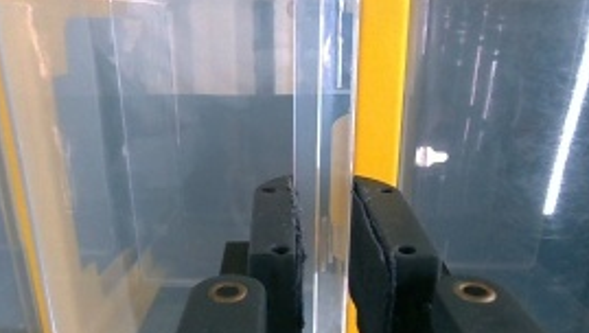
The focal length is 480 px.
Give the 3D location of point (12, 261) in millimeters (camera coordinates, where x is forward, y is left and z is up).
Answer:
(136, 83, -28)

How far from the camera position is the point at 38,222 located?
0.100 m

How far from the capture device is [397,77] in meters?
0.118

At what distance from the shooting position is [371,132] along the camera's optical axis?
121 mm

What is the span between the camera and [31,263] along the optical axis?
0.136 meters

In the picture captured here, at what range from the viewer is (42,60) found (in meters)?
0.093

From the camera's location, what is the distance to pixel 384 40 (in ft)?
0.380

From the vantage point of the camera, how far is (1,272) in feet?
0.445

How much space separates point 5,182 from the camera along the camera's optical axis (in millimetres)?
129

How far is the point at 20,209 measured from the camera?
13.2cm
